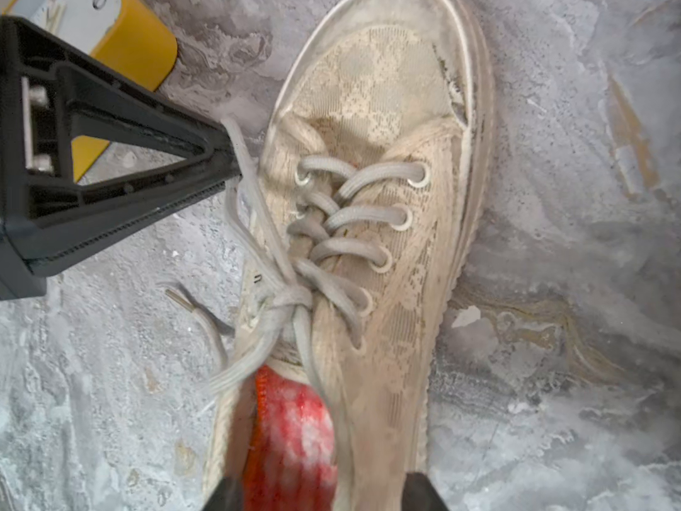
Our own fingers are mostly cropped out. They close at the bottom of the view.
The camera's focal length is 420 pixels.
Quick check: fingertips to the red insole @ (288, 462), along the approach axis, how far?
About 0.036 m along the axis.
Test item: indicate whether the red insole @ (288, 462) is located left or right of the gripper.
Looks like left.
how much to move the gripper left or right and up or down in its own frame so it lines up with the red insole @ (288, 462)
Go 0.013 m to the left and 0.032 m down.
